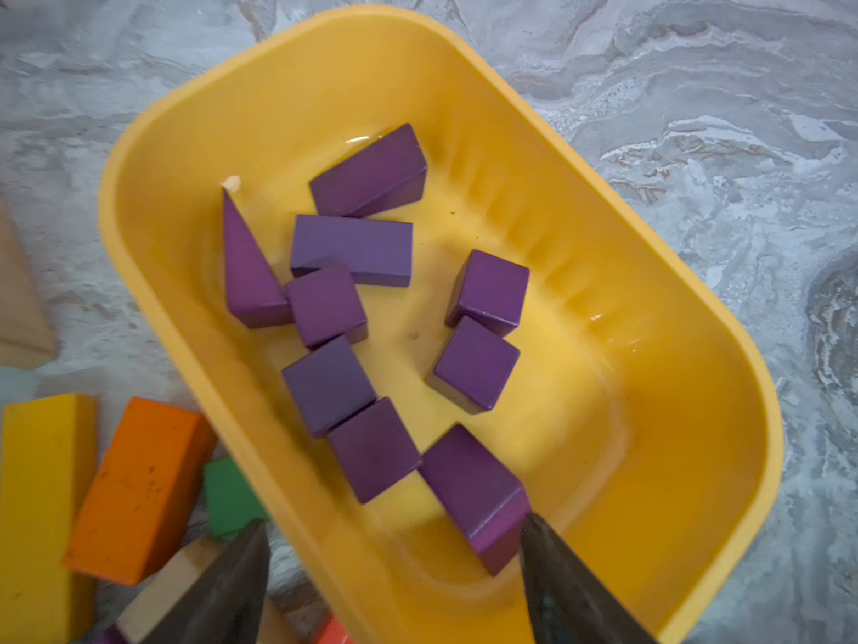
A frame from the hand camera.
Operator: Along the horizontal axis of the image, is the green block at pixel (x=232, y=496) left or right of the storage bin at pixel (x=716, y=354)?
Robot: left
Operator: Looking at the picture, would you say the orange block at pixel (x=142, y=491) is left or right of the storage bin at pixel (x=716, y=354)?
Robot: left
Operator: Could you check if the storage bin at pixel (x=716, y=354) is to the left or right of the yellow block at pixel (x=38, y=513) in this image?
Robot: right
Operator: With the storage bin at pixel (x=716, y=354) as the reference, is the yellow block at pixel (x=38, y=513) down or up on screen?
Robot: down
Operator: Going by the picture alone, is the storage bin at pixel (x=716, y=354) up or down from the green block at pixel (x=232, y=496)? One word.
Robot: up
